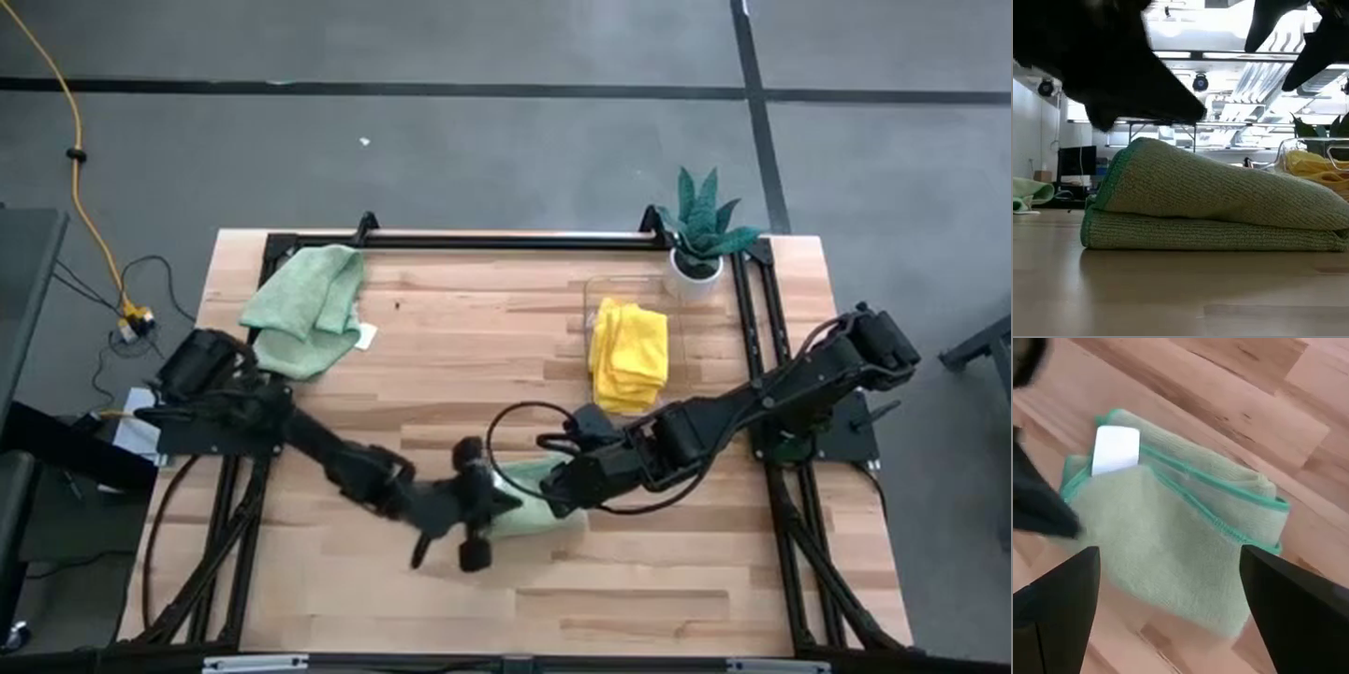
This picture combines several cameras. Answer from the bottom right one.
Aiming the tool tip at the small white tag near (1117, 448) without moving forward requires 3 cm left and 1 cm up.
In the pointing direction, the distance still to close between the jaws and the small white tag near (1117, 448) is 15 cm.
